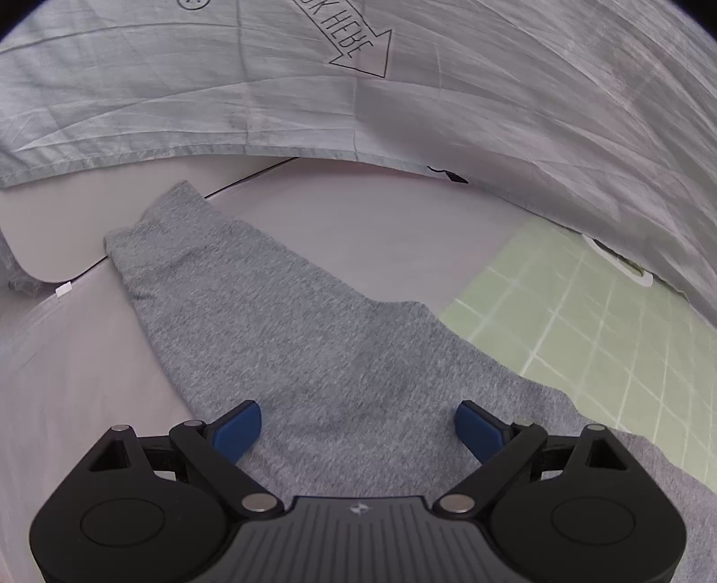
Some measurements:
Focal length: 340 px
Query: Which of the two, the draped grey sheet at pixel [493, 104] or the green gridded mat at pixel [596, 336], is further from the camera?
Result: draped grey sheet
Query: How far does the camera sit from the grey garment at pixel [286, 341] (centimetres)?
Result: 17.8
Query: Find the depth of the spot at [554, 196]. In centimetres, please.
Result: 26.1
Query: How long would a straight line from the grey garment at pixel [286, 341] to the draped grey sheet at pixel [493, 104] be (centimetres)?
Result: 26.4
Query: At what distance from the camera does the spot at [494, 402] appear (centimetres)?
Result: 16.1
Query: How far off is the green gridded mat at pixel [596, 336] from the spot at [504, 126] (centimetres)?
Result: 19.5
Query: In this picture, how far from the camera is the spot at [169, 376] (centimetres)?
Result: 15.9
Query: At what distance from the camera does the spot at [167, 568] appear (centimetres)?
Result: 3.7
